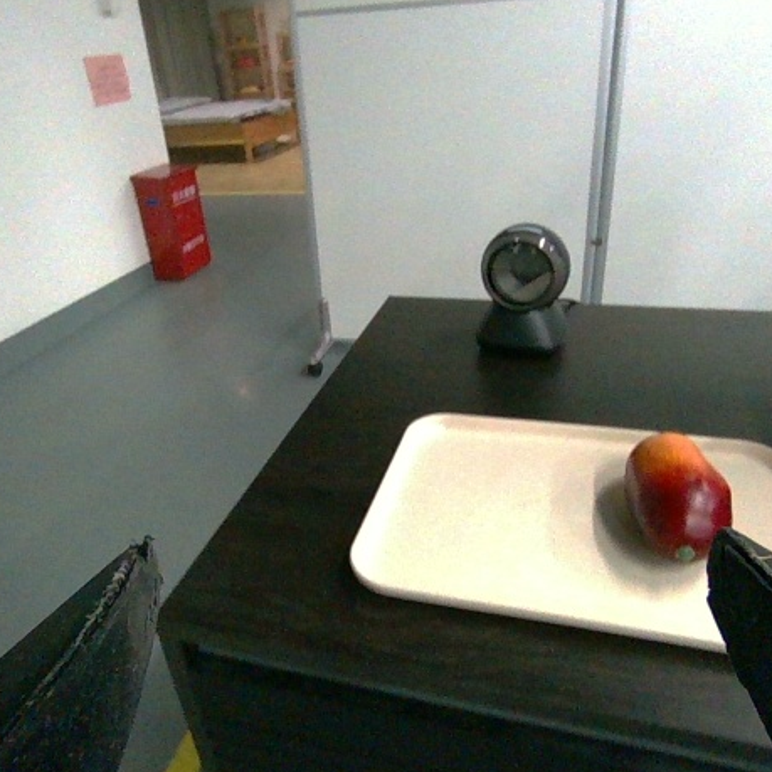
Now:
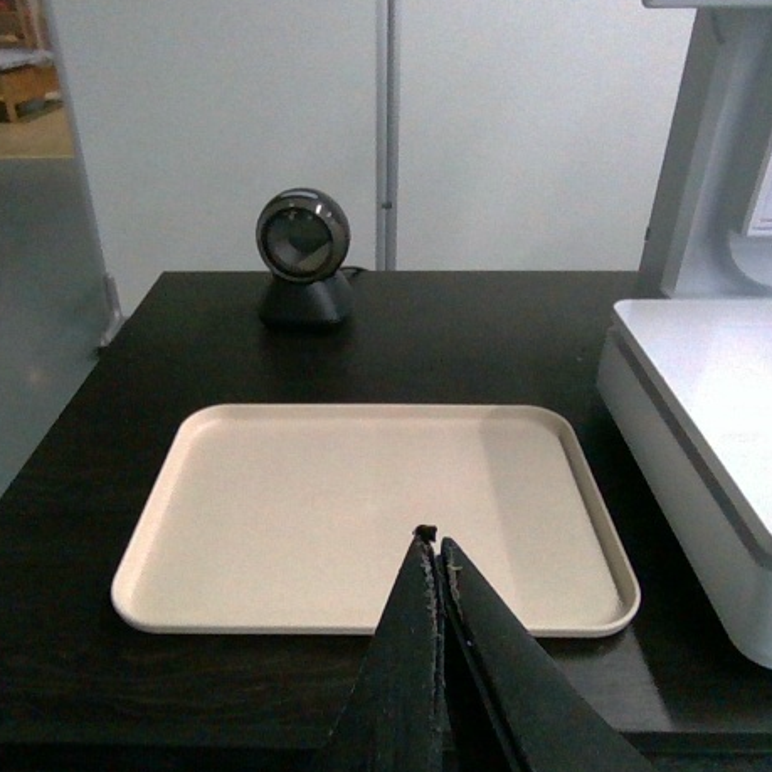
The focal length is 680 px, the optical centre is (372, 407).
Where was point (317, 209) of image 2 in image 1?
[540, 243]
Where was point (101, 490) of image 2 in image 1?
[339, 474]
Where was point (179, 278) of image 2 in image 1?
[405, 302]
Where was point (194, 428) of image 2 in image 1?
[419, 431]
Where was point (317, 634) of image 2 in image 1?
[526, 618]
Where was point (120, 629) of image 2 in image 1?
[355, 588]
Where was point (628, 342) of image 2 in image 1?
out of view
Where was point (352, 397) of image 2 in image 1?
[564, 418]
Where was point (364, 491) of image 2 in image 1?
[574, 502]
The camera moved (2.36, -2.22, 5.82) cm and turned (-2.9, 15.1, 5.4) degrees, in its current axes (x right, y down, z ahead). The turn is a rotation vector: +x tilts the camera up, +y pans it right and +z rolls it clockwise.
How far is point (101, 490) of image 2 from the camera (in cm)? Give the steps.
Match in image 1: (339, 474)
Lens distortion: small
With the camera's turn undone = (339, 474) rotated by (2.9, -15.1, -5.4) degrees = (159, 453)
Disparity in x = 159 − 101 = 58 px
Pixels from centre = 159 − 372 = -213 px
Depth = (focal length × move right − pixels from centre × move ahead) / disparity = (680 × 2.36 − (-213) × 5.82) / 58 = (1604.8 − (-1239.66)) / 58 = 2844.46 / 58 = 49.0 cm
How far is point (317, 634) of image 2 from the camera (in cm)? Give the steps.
Match in image 1: (526, 618)
Lens distortion: small
With the camera's turn undone = (526, 618) rotated by (2.9, -15.1, -5.4) degrees = (360, 569)
Disparity in y = 569 − 634 = -65 px
Pixels from centre = 569 − 407 = 162 px
Depth = (focal length × move down − pixels from centre × move ahead) / disparity = (680 × (-2.22) − 162 × 5.82) / (-65) = (-1509.6 − 942.84) / (-65) = -2452.44 / (-65) = 37.7 cm
